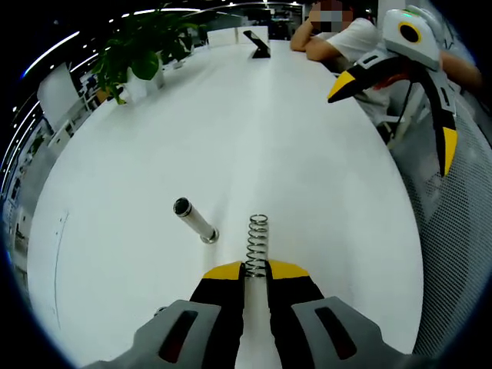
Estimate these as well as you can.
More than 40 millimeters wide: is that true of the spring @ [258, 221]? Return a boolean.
false
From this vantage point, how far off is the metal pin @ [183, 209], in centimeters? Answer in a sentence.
The estimated depth of the metal pin @ [183, 209] from the camera is 9.1 centimeters.
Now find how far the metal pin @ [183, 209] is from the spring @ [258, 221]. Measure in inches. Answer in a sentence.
The Euclidean distance from the spring @ [258, 221] to the metal pin @ [183, 209] measures 2.9 inches.
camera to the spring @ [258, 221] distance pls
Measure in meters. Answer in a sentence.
In camera coordinates, the spring @ [258, 221] has a depth of 0.145 meters.
